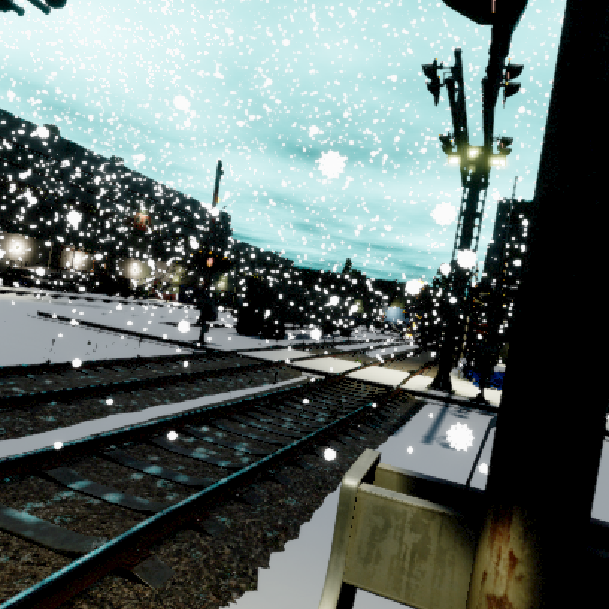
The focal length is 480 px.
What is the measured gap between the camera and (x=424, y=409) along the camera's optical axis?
14403 mm

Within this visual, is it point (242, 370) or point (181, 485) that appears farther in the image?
point (242, 370)

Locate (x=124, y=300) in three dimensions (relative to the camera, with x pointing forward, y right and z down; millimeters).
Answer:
(44901, -16429, -236)

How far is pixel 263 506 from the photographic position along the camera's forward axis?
5.76 metres

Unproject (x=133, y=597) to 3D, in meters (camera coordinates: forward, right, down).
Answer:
(3.76, -1.32, 2.29)

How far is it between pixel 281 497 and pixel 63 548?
2.63 meters

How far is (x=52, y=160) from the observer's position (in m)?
49.2

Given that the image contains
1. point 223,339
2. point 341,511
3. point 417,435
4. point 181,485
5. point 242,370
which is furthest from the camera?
point 223,339

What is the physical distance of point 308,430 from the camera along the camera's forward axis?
9456mm

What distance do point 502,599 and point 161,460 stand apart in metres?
6.69

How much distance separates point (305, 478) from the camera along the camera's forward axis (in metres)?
6.94

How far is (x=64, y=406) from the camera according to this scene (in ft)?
28.6

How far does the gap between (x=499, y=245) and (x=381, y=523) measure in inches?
1814

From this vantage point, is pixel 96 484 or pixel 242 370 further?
pixel 242 370

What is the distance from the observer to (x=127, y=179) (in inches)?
2297

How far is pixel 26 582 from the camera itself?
12.5ft

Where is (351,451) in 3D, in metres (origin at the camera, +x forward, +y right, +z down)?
(8.72, 0.89, 2.73)

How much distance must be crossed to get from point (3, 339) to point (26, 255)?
3754 cm

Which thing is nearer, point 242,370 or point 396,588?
point 396,588

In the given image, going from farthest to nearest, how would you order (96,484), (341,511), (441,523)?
(96,484) > (341,511) > (441,523)

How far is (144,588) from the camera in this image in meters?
3.88

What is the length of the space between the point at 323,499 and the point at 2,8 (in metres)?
12.7

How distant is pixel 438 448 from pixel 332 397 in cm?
397
